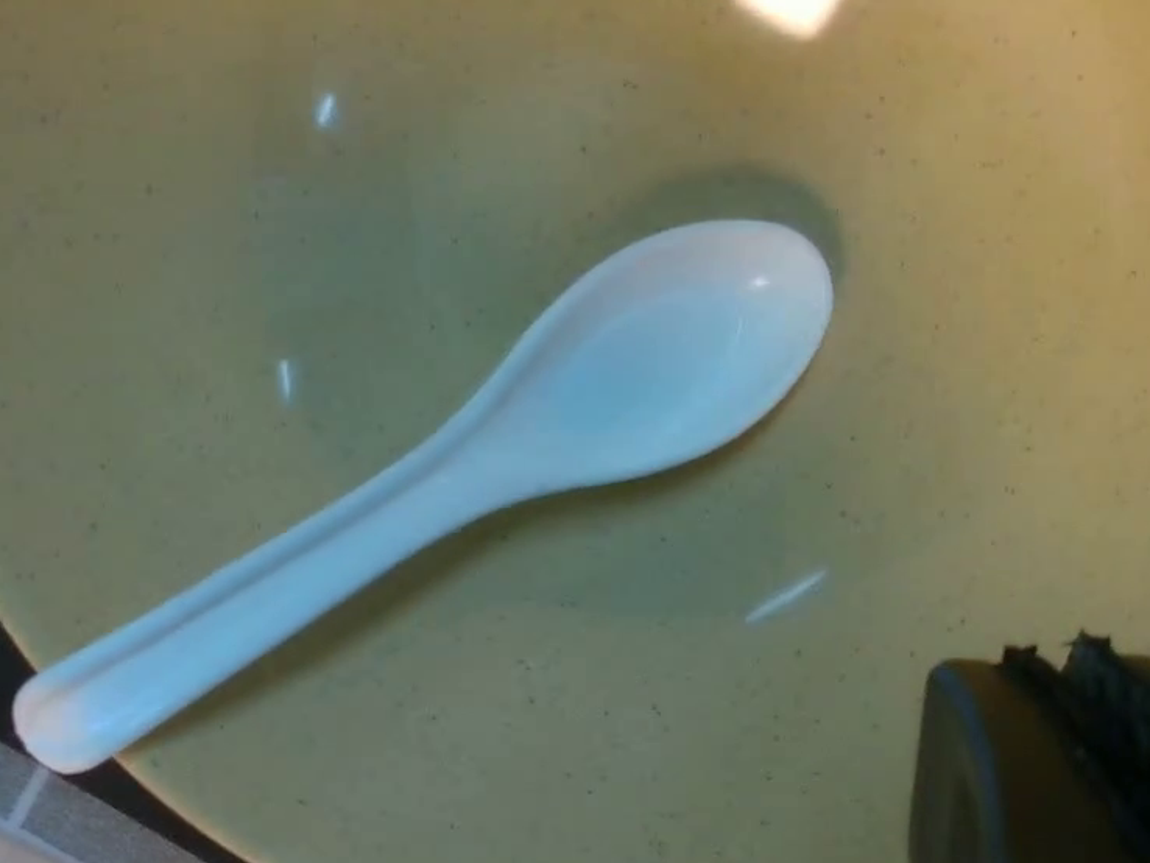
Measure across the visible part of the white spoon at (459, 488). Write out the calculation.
True size ≈ 15.8 cm
Edges: (43, 766), (817, 250)
Apparent size = √((817 − 43)² + (766 − 250)²) = 930 px
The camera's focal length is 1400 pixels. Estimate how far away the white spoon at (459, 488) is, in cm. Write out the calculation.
Distance from the camera = focal length × true size ÷ apparent size = 1400 × 15.8 ÷ 930 = 23.8 cm
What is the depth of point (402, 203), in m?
0.261
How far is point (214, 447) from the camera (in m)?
0.235
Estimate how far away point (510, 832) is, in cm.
22.2
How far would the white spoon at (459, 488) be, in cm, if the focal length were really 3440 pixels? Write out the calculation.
Distance from the camera = focal length × true size ÷ apparent size = 3440 × 15.8 ÷ 930 = 58.4 cm
